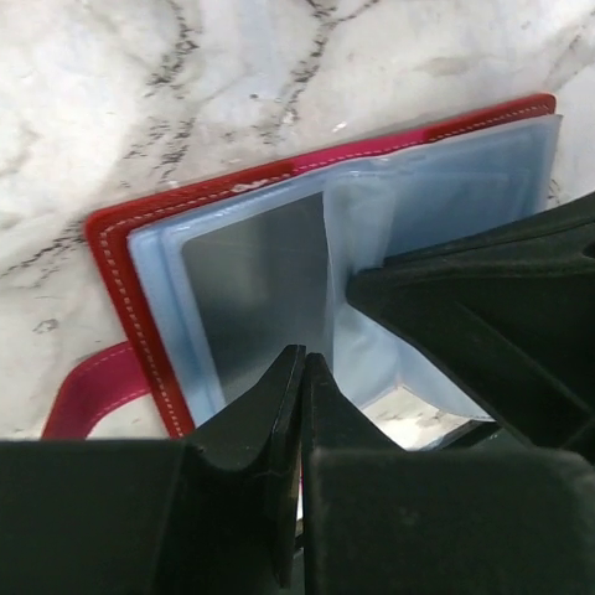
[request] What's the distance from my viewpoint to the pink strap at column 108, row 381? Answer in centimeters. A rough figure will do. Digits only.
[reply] 14
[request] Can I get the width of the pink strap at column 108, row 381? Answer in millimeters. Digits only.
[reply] 16
